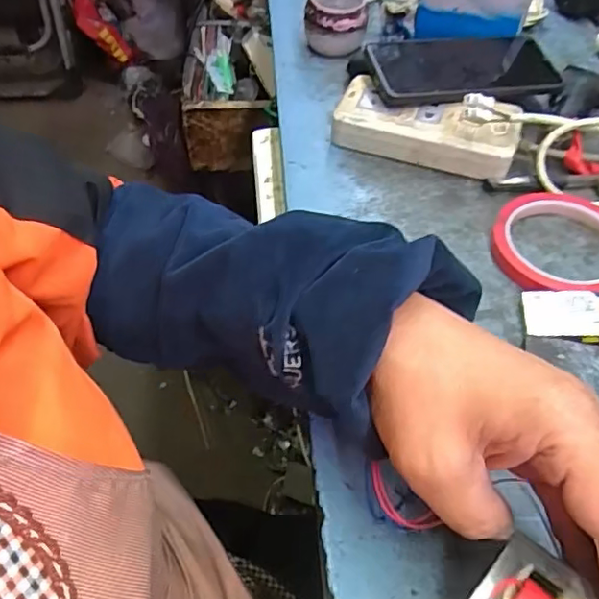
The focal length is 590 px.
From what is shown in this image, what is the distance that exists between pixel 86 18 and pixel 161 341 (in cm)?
192.5

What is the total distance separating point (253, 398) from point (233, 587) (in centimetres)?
88.0

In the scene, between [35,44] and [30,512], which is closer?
[30,512]

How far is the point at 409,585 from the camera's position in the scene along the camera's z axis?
29.9cm

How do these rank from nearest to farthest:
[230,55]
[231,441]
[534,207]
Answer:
[534,207] < [230,55] < [231,441]

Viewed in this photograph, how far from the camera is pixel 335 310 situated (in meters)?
0.261

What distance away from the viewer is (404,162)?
500 millimetres

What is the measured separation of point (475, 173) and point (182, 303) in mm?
292

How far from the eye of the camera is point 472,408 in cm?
22.9

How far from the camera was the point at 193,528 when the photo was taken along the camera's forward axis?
35.5 centimetres

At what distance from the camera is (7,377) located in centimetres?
22.3

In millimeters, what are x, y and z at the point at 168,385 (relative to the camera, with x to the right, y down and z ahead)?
(-291, 189, 1280)

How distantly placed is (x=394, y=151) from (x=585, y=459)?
33.8cm

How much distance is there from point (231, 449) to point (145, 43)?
1.400 meters

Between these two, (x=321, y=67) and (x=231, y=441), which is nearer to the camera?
(x=321, y=67)

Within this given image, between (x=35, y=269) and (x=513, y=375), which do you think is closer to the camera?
(x=513, y=375)

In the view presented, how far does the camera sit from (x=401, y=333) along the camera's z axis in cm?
25.7

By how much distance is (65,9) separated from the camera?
184.3cm

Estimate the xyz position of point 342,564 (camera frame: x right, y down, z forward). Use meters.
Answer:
(0.022, 0.137, 0.304)

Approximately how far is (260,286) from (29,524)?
140mm

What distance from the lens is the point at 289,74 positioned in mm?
592

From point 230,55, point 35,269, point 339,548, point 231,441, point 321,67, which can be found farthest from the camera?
point 231,441

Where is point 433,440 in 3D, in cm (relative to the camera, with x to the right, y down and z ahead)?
(5.2, 5.5, 23.2)
